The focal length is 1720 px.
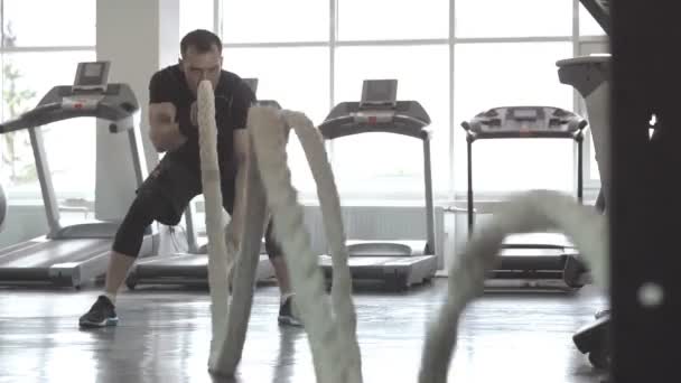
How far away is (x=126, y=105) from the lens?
39.4 feet

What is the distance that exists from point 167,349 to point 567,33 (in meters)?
10.9

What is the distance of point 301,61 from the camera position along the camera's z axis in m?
17.1

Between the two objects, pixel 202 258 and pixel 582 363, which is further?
pixel 202 258

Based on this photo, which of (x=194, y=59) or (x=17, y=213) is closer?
(x=194, y=59)

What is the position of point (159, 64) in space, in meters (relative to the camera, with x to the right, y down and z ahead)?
(-1.46, -1.03, 13.94)

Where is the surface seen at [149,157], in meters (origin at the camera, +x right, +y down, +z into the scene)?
(-1.57, -0.28, 14.16)

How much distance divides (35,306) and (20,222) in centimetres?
696

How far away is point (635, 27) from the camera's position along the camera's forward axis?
633 mm

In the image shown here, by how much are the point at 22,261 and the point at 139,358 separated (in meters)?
6.26

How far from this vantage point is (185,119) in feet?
21.9

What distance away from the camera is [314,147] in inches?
108

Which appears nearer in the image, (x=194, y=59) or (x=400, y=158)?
(x=194, y=59)

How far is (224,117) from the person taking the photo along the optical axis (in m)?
6.73

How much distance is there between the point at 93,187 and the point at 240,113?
1095 centimetres

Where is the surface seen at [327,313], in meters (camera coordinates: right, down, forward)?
(-0.02, 0.16, 2.25)

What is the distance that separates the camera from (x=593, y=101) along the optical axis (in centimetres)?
638

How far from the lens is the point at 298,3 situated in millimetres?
17411

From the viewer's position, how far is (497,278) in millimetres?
11959

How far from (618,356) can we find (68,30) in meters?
17.3

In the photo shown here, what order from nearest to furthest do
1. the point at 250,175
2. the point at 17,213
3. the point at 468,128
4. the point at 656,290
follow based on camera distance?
the point at 656,290
the point at 250,175
the point at 468,128
the point at 17,213

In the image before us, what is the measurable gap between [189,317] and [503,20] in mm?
9173

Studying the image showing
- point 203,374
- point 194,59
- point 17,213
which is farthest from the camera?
point 17,213
